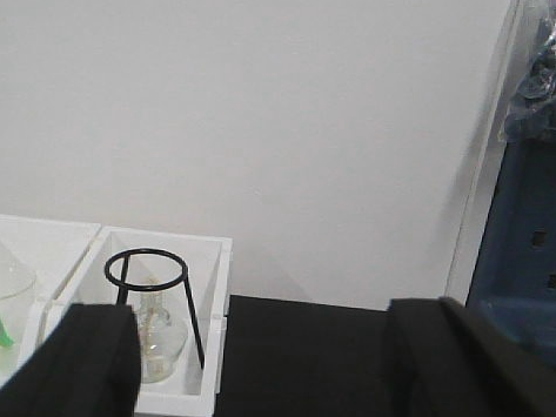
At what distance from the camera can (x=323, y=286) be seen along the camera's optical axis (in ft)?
2.584

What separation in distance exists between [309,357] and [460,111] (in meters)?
0.339

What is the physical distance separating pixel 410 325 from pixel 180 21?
2.020 feet

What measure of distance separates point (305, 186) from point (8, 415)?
66.1cm

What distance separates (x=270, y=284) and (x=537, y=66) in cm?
41.3

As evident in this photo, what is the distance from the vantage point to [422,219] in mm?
750

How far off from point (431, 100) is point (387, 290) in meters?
0.259

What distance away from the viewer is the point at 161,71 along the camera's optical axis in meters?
0.678

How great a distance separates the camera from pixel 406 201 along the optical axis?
29.17 inches

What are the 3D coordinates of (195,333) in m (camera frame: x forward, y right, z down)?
(0.614, -0.086, 0.130)

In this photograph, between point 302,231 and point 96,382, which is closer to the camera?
point 96,382

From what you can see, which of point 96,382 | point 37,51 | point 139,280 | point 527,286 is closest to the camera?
point 96,382

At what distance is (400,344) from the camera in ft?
0.331

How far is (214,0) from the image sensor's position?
64.8 centimetres

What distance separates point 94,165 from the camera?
0.723m

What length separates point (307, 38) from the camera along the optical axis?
0.664 meters

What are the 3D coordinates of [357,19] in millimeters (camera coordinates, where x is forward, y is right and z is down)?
(656, 90, -214)

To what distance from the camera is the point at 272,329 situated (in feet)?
2.386

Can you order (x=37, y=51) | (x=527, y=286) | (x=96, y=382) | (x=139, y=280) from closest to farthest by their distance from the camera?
1. (x=96, y=382)
2. (x=139, y=280)
3. (x=37, y=51)
4. (x=527, y=286)

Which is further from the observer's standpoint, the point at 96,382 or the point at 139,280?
the point at 139,280

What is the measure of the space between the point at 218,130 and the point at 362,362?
322mm

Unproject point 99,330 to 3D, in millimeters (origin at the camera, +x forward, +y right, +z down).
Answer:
(99, -30, 21)
